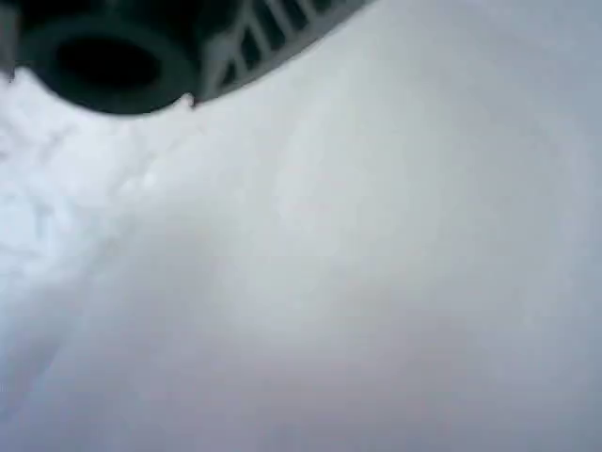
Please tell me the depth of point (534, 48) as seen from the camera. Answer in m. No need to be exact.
approximately 0.15 meters
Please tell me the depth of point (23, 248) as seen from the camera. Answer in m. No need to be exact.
approximately 0.18 meters
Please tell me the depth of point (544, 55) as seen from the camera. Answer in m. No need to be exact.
approximately 0.16 meters
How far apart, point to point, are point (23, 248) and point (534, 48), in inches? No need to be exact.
approximately 9 inches
